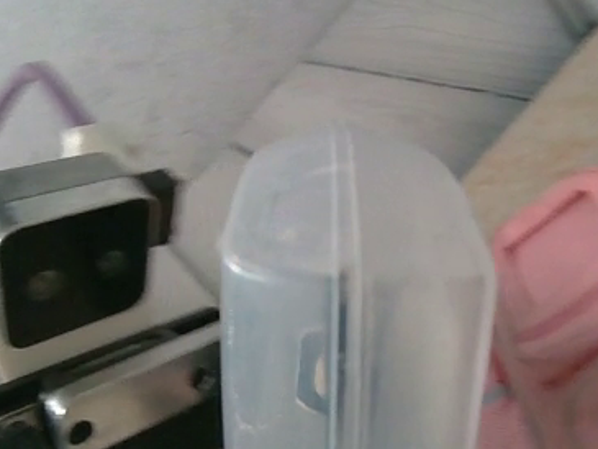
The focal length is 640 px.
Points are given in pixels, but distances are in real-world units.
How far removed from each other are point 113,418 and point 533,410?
0.27m

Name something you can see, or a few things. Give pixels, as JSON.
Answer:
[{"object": "clear plastic case", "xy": [346, 420]}]

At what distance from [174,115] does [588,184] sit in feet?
1.49

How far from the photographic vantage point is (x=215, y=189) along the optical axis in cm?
74.9

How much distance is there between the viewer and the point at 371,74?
0.78 meters

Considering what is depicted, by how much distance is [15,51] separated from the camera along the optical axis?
2.159 ft

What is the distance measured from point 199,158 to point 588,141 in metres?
0.42

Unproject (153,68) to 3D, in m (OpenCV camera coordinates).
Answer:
(-0.154, -0.166, 0.705)

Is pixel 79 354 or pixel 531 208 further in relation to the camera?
pixel 531 208

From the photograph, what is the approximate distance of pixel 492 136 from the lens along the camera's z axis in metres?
0.83

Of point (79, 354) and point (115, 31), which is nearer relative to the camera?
point (79, 354)

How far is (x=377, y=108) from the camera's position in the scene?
31.15 inches

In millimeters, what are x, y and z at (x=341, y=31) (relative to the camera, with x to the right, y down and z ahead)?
(51, -224, 763)

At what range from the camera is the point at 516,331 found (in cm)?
38.9

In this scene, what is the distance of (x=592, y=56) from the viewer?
0.74 meters

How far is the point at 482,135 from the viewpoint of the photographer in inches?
32.47

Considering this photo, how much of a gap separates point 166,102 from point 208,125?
0.05 m

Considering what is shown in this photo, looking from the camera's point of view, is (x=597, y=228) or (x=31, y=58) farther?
(x=31, y=58)
